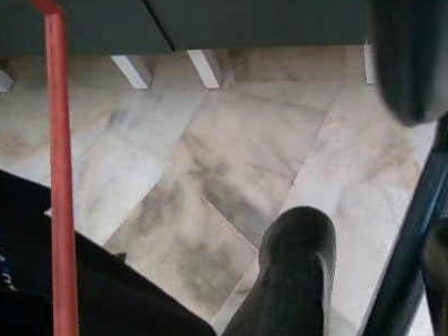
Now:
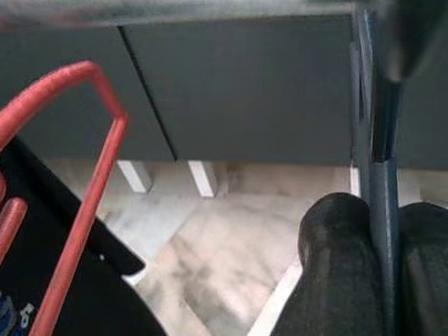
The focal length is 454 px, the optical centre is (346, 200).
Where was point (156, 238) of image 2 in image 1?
[167, 137]
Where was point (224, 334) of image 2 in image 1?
[249, 228]
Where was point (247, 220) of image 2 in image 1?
[258, 110]
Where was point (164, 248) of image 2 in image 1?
[177, 147]
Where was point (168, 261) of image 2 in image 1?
[182, 159]
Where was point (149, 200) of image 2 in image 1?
[152, 96]
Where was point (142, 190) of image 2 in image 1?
[143, 86]
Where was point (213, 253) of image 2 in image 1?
[227, 148]
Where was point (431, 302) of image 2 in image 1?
on the gripper
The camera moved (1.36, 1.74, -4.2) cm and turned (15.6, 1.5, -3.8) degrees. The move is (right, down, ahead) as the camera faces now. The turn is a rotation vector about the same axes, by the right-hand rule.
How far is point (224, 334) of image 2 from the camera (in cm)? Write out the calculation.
Same point in image 1: (249, 228)
Lens distortion: small
Without the rotation = (249, 228) rotated by (-15.6, -1.5, 3.8) degrees = (225, 350)
Shift in y = 350 − 334 = 16 px
Pixels from centre = 350 − 200 = 150 px
Depth = (focal length × move down − pixels from centre × move ahead) ÷ shift = (454 × 1.74 − 150 × (-4.2)) ÷ 16 = (789.96 − (-630)) ÷ 16 = 1419.96 ÷ 16 = 88.7 cm
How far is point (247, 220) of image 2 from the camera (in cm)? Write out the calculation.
Same point in image 1: (258, 110)
Lens distortion: small
Without the rotation = (258, 110) rotated by (-15.6, -1.5, 3.8) degrees = (249, 229)
Shift in y = 229 − 220 = 9 px, too small to triangulate
Estimated depth ≈ 109.0 cm
